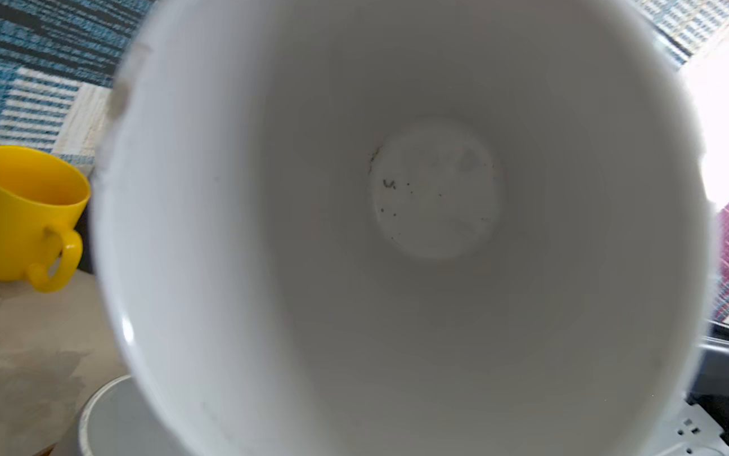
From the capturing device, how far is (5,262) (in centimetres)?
37.5

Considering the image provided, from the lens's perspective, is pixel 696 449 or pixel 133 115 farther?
pixel 696 449

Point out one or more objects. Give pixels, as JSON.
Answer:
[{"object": "mug", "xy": [406, 191]}]

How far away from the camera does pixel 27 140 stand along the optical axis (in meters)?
0.543

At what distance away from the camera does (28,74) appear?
492 mm

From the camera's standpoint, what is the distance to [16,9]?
1.449ft

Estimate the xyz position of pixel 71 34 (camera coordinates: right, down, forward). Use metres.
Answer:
(-0.357, -0.223, 0.496)

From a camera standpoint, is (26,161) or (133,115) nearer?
(133,115)

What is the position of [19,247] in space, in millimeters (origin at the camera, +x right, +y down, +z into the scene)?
(-310, 16, 372)

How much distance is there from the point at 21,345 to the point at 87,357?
0.049 metres

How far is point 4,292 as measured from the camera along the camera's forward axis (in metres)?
0.387

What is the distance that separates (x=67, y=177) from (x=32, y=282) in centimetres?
10.0

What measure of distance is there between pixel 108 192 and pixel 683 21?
81.4 cm

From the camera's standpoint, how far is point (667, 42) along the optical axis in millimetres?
576

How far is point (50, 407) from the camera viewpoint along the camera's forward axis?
0.341 meters

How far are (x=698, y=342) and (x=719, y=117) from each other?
30.43 inches

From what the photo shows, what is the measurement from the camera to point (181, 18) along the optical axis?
0.050 m
